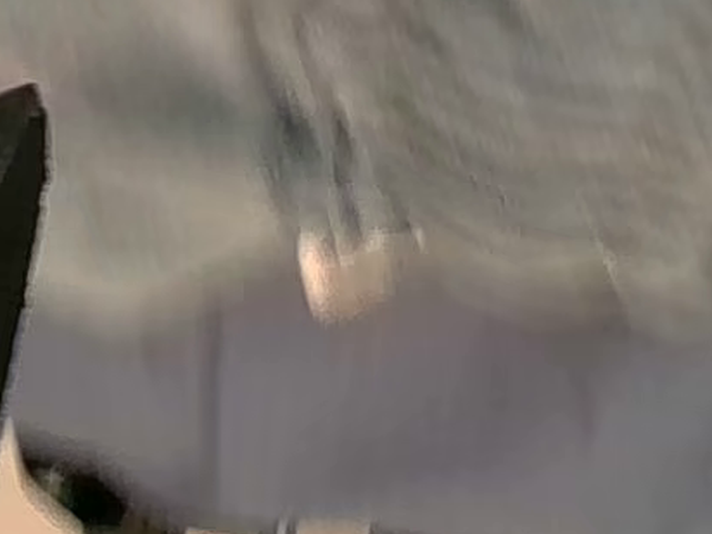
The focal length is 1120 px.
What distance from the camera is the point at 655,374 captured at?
22.9cm

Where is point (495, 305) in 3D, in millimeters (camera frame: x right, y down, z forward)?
(28, 7, 226)

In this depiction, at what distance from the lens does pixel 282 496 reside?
0.29 meters

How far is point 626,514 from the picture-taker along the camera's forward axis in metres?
0.26

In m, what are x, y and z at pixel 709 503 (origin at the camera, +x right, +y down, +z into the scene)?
(0.077, 0.051, 0.254)

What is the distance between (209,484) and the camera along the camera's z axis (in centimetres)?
29.3

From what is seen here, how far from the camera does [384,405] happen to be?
0.26 meters

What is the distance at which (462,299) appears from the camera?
0.745ft

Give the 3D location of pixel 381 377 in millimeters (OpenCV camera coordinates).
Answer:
(5, 24, 249)

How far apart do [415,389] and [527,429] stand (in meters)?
0.03

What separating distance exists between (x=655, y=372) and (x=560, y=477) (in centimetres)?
4.1

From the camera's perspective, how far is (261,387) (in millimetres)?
263

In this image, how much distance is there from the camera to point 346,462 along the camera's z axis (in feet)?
0.89

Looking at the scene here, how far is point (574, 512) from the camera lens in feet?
0.87
